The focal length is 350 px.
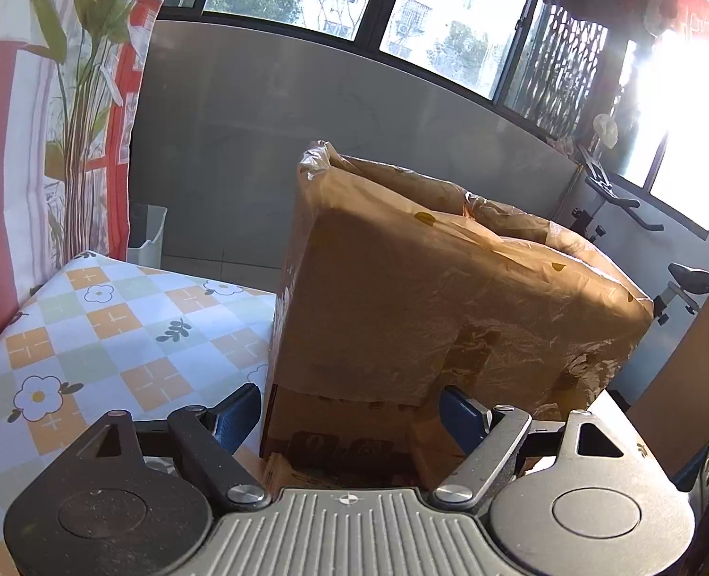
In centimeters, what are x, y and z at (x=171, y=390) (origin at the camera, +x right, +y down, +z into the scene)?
(-16.8, 9.2, 28.4)

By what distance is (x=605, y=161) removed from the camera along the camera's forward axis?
5.376 feet

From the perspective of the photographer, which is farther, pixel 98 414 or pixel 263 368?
pixel 263 368

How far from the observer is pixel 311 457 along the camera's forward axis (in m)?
0.252

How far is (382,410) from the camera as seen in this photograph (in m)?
0.229

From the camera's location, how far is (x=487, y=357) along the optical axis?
21.2 cm

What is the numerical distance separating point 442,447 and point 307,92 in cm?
130.5

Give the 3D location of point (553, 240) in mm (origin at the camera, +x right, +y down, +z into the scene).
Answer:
(226, -57, 356)

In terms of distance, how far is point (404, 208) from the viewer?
163mm

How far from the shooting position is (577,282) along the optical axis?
18.9 centimetres

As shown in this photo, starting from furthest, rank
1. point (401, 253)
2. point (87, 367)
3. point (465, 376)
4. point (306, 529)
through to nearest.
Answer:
point (87, 367), point (465, 376), point (401, 253), point (306, 529)

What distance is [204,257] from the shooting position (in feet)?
4.688

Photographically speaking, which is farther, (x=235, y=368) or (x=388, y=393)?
(x=235, y=368)

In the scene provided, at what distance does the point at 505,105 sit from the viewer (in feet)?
5.090

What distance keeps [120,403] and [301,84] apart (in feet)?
4.134

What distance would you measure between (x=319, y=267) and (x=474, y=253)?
7.8cm

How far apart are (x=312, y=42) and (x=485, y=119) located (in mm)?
838

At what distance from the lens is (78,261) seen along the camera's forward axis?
1.283 ft

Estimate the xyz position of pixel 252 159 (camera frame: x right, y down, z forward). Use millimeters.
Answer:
(-389, -499, 1269)

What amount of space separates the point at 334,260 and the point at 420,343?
72 millimetres

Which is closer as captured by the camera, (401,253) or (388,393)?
(401,253)

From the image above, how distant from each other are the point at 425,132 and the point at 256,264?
935 millimetres

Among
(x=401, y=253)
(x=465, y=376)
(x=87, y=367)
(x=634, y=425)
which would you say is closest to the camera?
(x=401, y=253)
